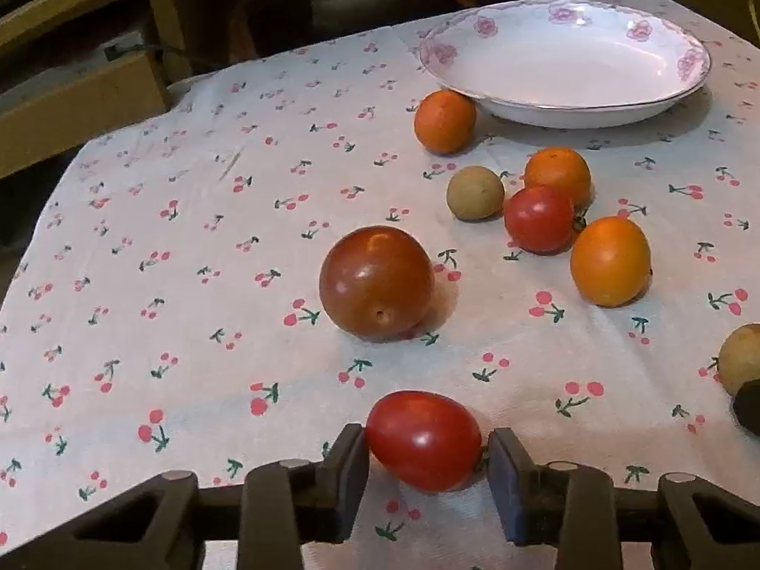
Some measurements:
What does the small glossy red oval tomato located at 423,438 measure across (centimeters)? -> 3.6 cm
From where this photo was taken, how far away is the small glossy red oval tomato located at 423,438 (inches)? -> 5.9 in
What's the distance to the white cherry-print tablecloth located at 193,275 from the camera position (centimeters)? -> 24.6 cm
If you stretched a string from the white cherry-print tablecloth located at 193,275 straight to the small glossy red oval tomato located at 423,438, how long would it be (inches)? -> 6.2 in
